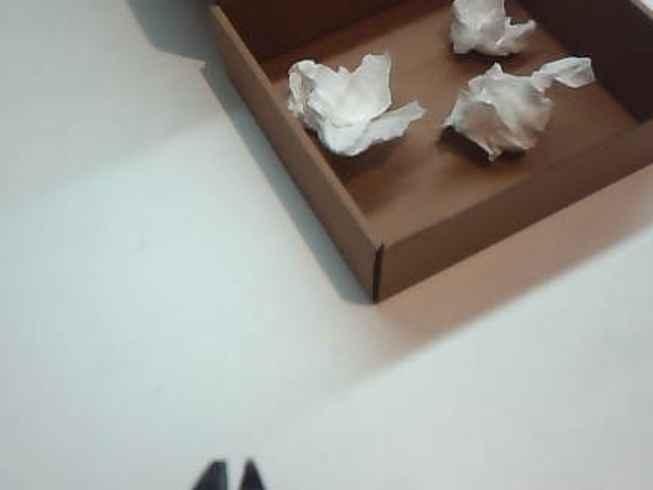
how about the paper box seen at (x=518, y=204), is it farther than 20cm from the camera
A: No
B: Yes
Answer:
B
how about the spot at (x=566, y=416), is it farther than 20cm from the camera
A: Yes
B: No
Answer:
A
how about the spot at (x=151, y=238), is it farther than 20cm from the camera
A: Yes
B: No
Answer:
A
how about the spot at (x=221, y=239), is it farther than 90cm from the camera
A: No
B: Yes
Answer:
A
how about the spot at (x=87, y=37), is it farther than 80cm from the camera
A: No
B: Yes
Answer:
A
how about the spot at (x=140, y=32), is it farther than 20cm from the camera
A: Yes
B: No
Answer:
A
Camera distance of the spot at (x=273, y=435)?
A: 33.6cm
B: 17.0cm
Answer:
A
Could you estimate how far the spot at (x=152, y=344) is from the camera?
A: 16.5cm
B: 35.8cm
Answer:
B
